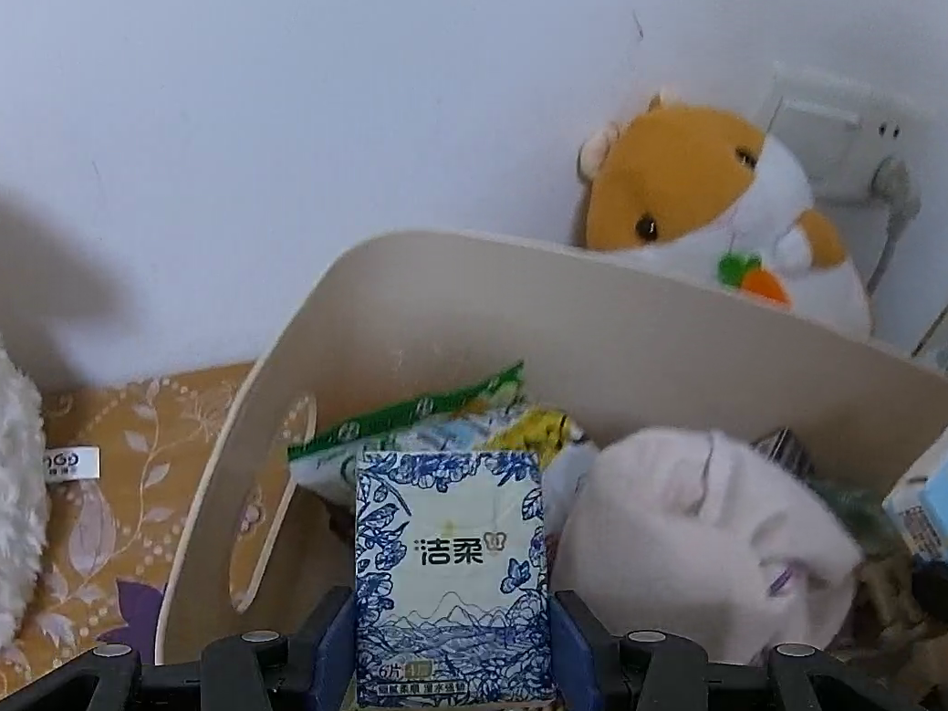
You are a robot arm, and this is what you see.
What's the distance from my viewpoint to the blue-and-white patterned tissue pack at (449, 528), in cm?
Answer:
Its depth is about 13.4 cm.
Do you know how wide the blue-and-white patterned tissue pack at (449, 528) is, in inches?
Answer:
The blue-and-white patterned tissue pack at (449, 528): about 1.5 in.
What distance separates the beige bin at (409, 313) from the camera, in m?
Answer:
0.269 m or so.
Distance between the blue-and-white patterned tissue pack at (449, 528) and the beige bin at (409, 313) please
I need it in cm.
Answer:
~15.3 cm
